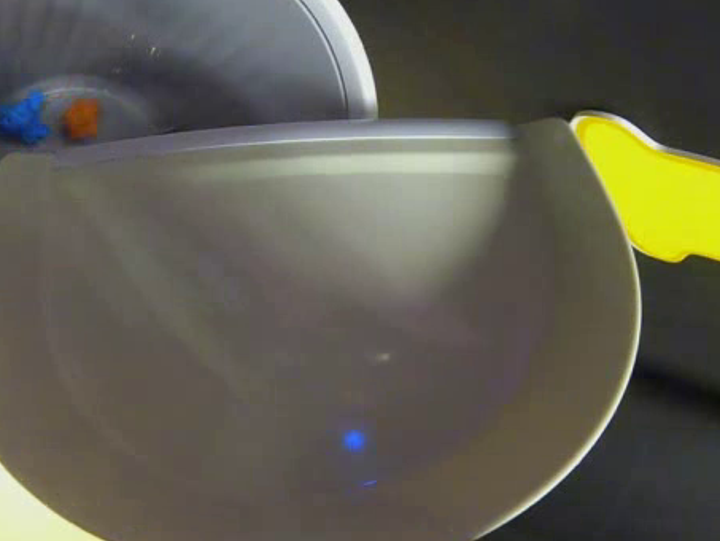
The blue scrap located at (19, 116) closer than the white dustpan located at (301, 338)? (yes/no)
No.
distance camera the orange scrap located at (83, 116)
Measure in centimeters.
24.8
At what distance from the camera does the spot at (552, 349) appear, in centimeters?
15.6
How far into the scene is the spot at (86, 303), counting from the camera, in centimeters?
15.7
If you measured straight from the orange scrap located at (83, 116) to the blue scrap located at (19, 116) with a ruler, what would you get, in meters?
0.038
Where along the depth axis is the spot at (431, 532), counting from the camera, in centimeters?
11.1
